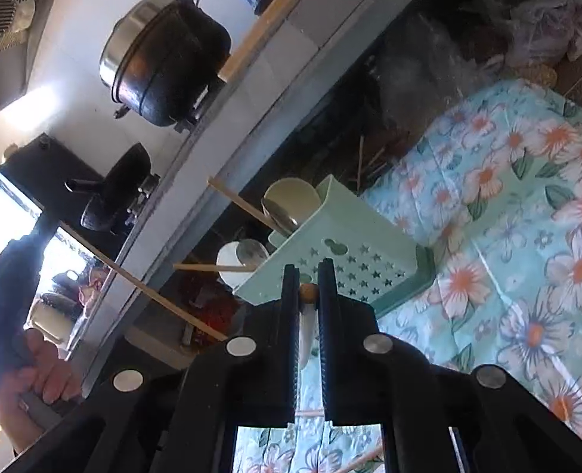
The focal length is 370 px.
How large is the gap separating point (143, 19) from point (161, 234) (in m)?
0.424

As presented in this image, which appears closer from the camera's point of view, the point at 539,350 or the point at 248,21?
the point at 539,350

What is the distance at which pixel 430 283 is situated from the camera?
0.341m

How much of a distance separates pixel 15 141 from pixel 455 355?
1.800 m

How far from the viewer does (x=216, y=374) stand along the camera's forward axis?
0.074m

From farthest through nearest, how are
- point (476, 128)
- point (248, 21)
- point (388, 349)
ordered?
point (248, 21) > point (476, 128) > point (388, 349)

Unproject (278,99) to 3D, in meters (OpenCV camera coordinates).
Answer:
(-0.017, -0.176, 0.451)

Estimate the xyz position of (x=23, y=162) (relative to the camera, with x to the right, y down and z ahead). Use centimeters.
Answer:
(-100.3, -23.4, 108.3)

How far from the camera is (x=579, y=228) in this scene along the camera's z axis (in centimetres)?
22.5

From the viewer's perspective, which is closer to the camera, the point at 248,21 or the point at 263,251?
the point at 263,251

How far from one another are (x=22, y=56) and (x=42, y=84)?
5.90 inches

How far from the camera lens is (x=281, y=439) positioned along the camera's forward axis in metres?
0.401

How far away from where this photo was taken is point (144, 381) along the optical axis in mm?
72

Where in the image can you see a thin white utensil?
(305, 331)

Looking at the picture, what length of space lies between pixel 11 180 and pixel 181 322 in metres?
0.786

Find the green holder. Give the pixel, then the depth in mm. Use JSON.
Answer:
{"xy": [352, 263], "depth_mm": 357}

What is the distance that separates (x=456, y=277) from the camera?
1.035 ft

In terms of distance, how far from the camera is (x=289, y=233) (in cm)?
35.6

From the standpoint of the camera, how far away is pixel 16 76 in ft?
3.332
